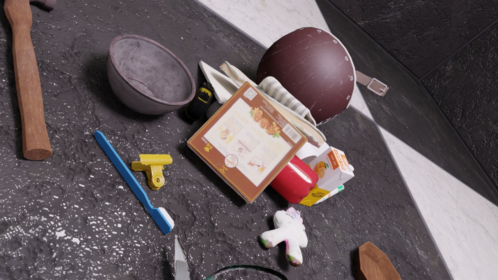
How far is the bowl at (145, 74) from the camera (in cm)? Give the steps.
Edges: (107, 76), (192, 76)
Actual span across the line of sight: about 13.5 cm
Span in the image = 192 - 107 = 85 px
Focal length: about 360 px
Depth = focal length * actual span / span in the image = 360 * 13.5 / 85 = 57.2 cm
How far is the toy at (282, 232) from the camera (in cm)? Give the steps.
Edges: (260, 234), (302, 262)
Actual span across the line of sight: about 8.4 cm
Span in the image = sqrt((302 - 260)^2 + (262 - 234)^2) = 50 px
Depth = focal length * actual span / span in the image = 360 * 8.4 / 50 = 60.5 cm
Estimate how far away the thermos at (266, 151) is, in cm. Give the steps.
Edges: (214, 114), (305, 197)
Actual span across the line of sight: about 22.6 cm
Span in the image = sqrt((305 - 214)^2 + (197 - 114)^2) = 123 px
Depth = focal length * actual span / span in the image = 360 * 22.6 / 123 = 66.1 cm
